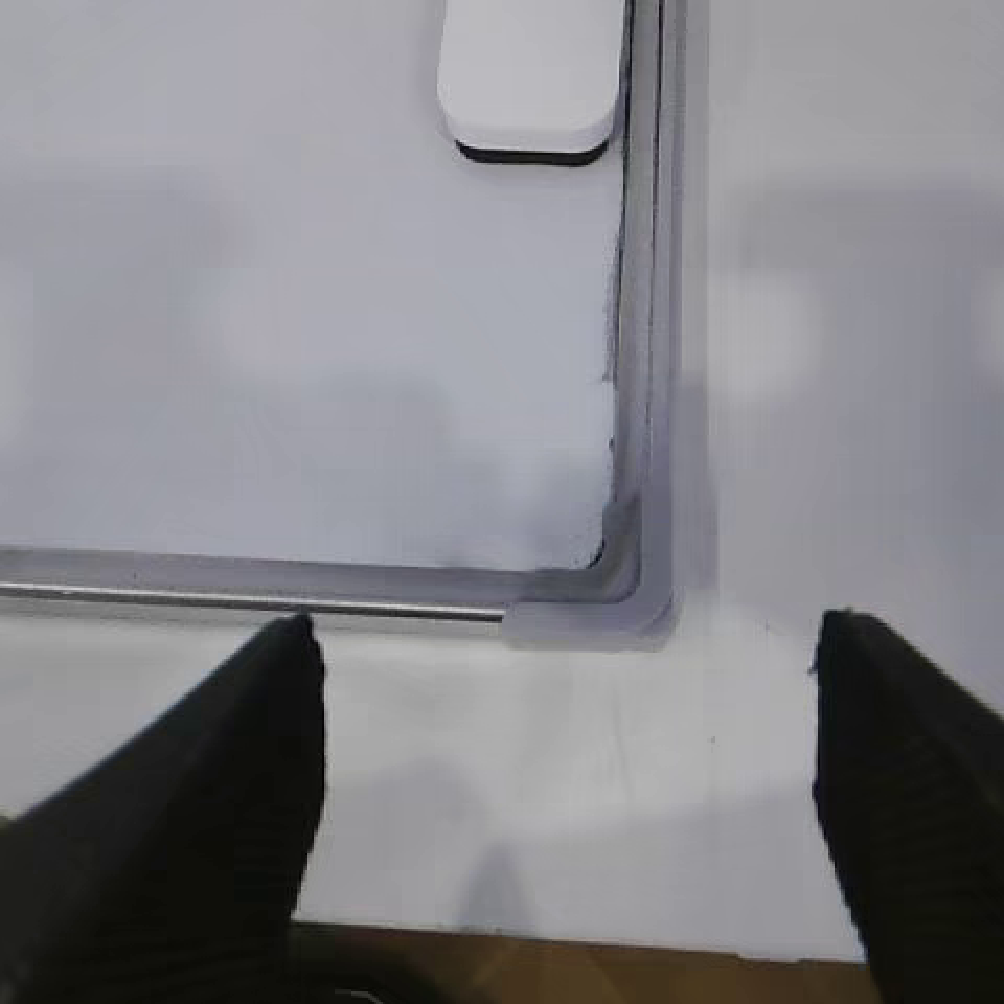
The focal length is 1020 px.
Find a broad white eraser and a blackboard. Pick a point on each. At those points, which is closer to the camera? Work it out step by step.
Broad white eraser: pixel (536, 76), depth ≈ 35.3 cm
Blackboard: pixel (649, 450), depth ≈ 31.5 cm
Depths: 31.5 < 35.3
Closer: blackboard
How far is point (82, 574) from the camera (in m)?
0.302
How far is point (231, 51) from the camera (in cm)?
39.0
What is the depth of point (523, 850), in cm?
27.7
